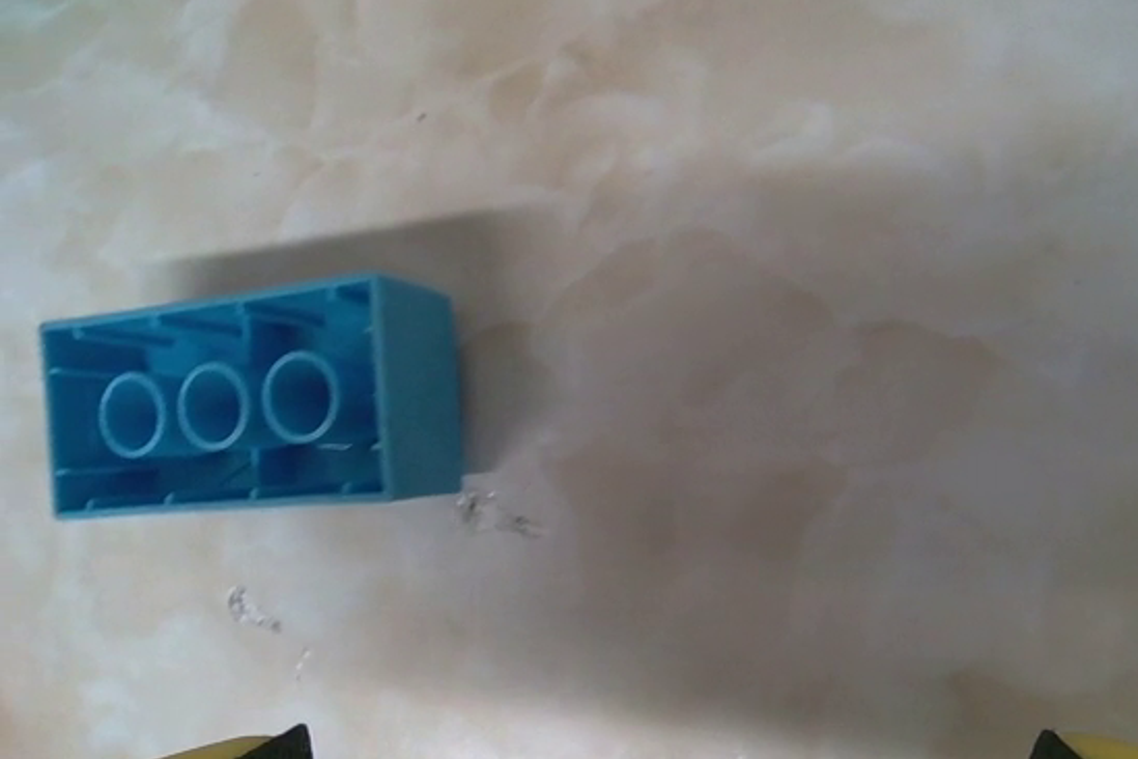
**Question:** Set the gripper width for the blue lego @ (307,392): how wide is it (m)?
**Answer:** around 0.030 m

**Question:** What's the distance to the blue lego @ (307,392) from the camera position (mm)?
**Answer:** around 121 mm

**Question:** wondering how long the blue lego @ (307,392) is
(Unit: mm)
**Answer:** around 65 mm

